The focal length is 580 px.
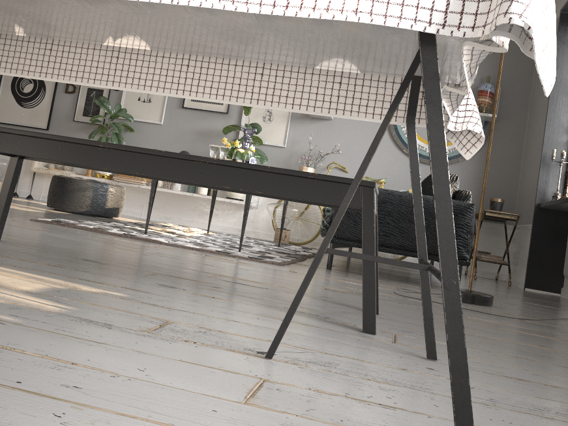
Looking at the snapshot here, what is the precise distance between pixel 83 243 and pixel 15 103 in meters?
5.18

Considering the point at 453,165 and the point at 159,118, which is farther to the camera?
the point at 159,118

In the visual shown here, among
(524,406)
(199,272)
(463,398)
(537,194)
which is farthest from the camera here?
(537,194)

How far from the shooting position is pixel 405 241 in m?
3.73

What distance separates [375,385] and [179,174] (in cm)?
102

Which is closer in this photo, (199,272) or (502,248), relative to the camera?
(199,272)

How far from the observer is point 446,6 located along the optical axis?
816 mm

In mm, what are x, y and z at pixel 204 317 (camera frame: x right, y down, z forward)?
(-216, 282, 1587)

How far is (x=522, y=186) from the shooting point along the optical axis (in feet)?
19.9

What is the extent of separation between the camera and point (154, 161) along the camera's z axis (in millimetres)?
1936

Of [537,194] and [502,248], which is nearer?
[537,194]

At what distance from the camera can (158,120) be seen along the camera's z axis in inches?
274

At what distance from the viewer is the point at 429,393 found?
1.20 meters

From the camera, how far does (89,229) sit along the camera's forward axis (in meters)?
3.80

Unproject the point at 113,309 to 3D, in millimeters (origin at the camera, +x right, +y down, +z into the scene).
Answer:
(-439, 246, 1502)

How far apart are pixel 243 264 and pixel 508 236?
12.9 ft

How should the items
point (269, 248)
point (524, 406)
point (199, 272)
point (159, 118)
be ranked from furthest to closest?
point (159, 118), point (269, 248), point (199, 272), point (524, 406)

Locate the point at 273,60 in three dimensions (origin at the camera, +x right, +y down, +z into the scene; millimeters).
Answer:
(-30, -438, 1628)

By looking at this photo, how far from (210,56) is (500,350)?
127 cm

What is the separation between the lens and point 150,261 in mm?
2677

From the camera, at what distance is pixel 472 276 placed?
3256 mm

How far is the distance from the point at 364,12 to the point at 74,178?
16.8 feet

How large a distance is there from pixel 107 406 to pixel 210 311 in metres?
0.86
